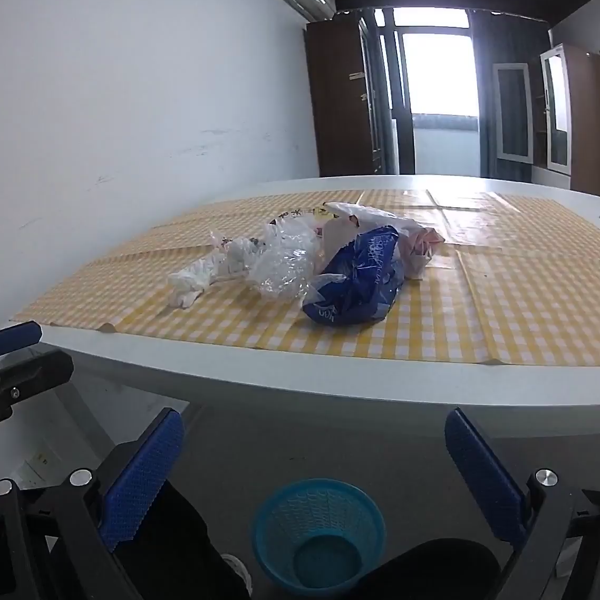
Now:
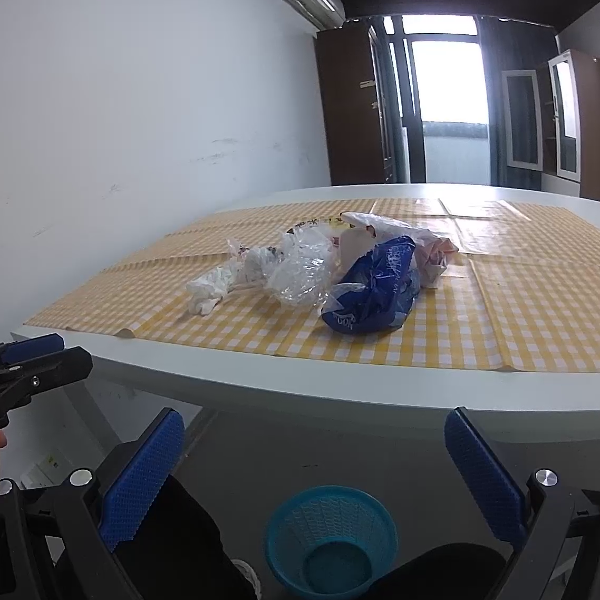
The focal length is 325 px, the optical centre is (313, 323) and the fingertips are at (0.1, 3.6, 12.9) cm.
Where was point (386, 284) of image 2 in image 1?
[368, 275]
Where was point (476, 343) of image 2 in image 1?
[462, 336]
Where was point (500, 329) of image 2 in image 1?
[486, 322]
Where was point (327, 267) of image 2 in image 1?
[309, 257]
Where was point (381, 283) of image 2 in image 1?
[363, 274]
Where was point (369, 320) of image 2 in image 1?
[351, 311]
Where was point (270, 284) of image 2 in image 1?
[251, 276]
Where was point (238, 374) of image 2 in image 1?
[218, 368]
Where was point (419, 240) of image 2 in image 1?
[403, 230]
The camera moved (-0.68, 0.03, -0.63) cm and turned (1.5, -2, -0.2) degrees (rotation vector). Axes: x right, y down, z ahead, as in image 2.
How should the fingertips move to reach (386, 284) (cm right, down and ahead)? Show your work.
Same point in image 1: (368, 275)
Lens distortion: small
Corrected for the turn = (368, 275) rotated by (-1.5, 2, 0.2) degrees = (380, 284)
Parallax in x = 380 − 386 = -6 px, too small to triangulate
Depth ≈ 27.0 cm
Right of the camera = (x − centre x) × depth / focal length = (386 − 313) × 27.0 / 325 = 6.1 cm
Down from the camera = (y − centre y) × depth / focal length = (284 − 323) × 27.0 / 325 = -3.2 cm
From the fingertips = (right, down, depth) − fingertips = (6.1, -3.2, 27.0) − (0.1, 3.6, 12.9) = (6.0, -6.8, 14.1) cm
Between the fingers? no
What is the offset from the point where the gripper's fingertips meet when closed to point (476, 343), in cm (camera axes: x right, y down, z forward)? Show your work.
Same point in image 1: (462, 336)
Lens distortion: too large to triangulate
Depth ≈ 25.8 cm
Right of the camera ≈ 14.2 cm
Down from the camera ≈ 1.8 cm
From the fingertips = (right, down, depth) − fingertips = (14.2, 1.8, 25.8) − (0.1, 3.6, 12.9) = (14.1, -1.8, 12.9) cm
Between the fingers? no
